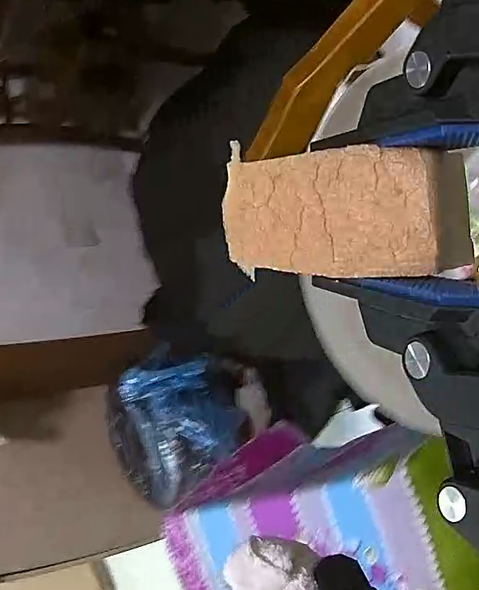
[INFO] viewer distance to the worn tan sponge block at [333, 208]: 10.3 cm
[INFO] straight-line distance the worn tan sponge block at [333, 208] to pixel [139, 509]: 145.2 cm
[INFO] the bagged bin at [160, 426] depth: 106.7 cm
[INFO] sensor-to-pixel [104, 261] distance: 137.6 cm
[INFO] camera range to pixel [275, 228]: 11.6 cm
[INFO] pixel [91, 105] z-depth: 154.8 cm
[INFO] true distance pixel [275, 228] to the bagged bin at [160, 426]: 102.0 cm
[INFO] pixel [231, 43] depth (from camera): 101.4 cm
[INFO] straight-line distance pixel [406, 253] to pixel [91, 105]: 168.7 cm
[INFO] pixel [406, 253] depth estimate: 9.3 cm
